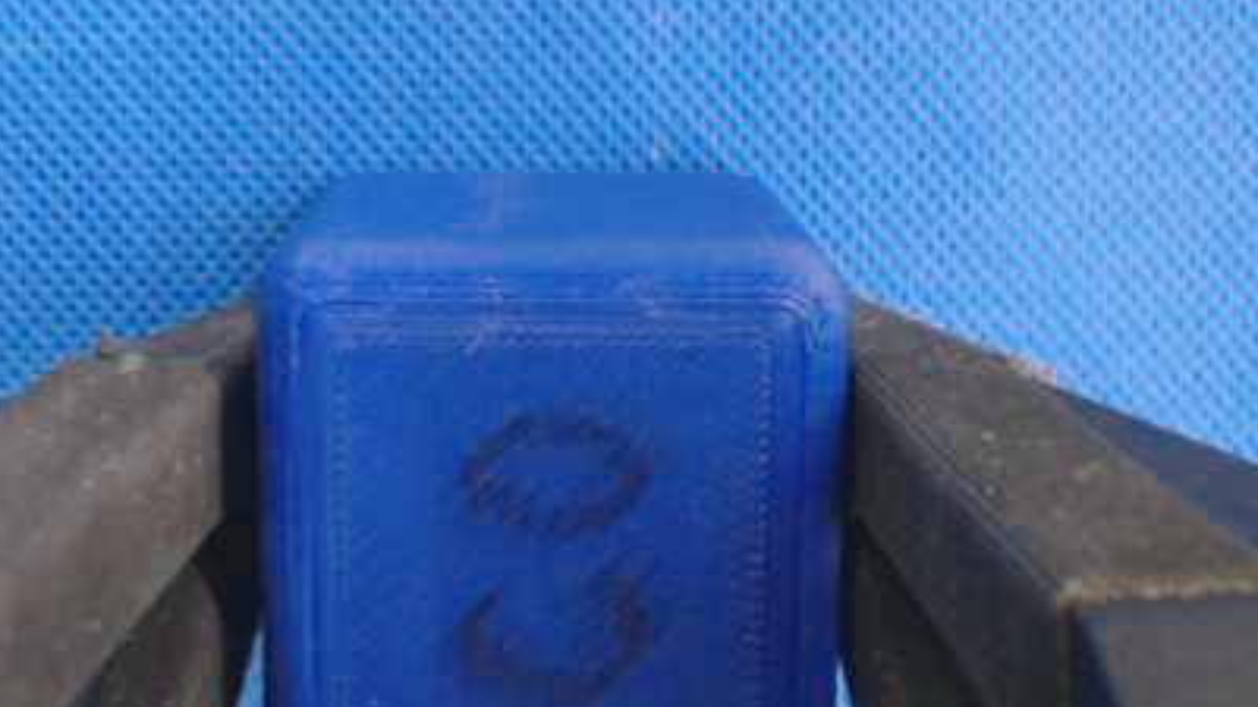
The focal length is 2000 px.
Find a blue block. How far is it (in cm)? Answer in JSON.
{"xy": [558, 391], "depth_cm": 13.3}
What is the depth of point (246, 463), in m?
0.146
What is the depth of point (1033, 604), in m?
0.101
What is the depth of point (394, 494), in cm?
13.3
